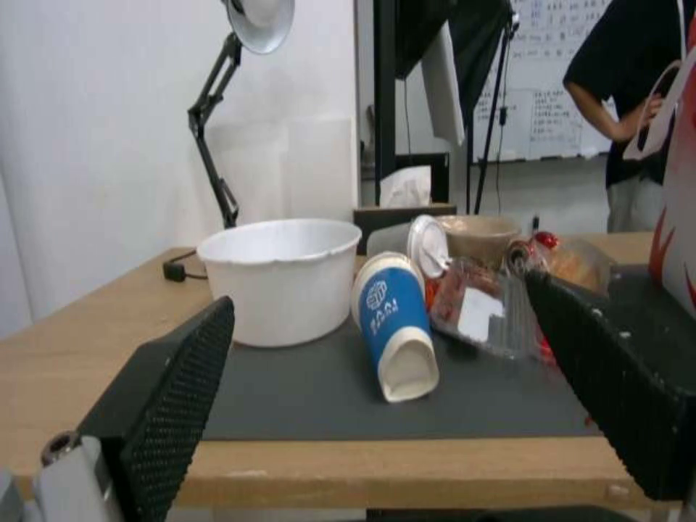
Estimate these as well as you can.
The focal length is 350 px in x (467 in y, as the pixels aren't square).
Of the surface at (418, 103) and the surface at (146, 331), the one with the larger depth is the surface at (418, 103).
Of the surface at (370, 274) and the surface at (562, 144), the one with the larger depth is the surface at (562, 144).
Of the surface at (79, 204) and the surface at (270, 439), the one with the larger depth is the surface at (79, 204).
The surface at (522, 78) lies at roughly 241 centimeters from the camera.
